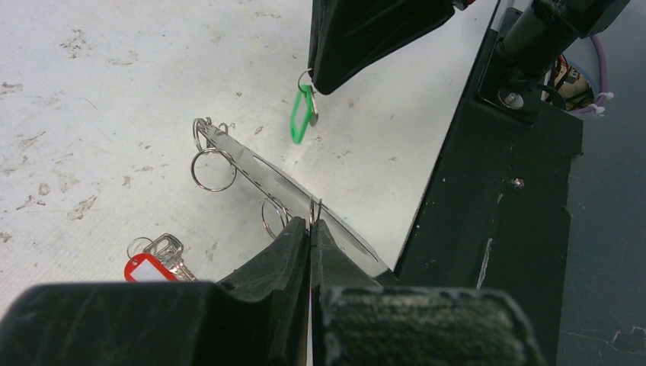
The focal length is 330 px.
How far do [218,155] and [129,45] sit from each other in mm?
153

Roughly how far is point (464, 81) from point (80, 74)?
15.25 inches

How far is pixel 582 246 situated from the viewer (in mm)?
298

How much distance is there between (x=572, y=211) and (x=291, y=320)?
1.121 ft

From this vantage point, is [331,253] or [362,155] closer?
[331,253]

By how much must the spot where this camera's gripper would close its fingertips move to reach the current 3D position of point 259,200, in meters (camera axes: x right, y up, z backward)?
(-0.045, 0.006, -0.116)

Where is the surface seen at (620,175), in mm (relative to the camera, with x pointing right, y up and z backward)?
(319, 12, -347)

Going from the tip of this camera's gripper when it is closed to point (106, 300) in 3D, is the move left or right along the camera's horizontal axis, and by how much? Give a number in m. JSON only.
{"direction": "left", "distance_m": 0.016}

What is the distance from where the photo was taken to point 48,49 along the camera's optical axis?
297 mm

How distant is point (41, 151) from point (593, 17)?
486 mm

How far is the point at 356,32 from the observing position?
0.163m

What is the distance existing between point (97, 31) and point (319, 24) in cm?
26.9

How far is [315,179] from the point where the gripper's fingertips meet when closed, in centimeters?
13.5

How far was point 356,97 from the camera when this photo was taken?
0.334 metres

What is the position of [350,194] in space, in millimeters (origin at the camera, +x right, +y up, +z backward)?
(25, -6, -283)

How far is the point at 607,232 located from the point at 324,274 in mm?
355

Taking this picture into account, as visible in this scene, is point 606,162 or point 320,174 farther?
point 606,162

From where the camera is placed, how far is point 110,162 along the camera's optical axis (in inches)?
10.16

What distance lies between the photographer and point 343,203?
0.277 metres

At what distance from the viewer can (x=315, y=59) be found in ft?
0.596

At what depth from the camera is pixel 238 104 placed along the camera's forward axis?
305mm

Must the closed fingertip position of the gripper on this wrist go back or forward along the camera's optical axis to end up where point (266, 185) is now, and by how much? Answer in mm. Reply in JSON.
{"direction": "forward", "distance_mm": 115}

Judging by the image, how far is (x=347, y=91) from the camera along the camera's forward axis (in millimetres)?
336

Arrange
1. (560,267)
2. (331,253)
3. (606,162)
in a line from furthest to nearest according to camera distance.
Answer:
(606,162), (560,267), (331,253)

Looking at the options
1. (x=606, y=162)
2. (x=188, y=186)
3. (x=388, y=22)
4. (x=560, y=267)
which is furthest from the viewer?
(x=606, y=162)

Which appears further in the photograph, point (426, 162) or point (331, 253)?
point (426, 162)

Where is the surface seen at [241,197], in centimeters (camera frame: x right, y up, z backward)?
(-6.3, -0.8, -26.4)
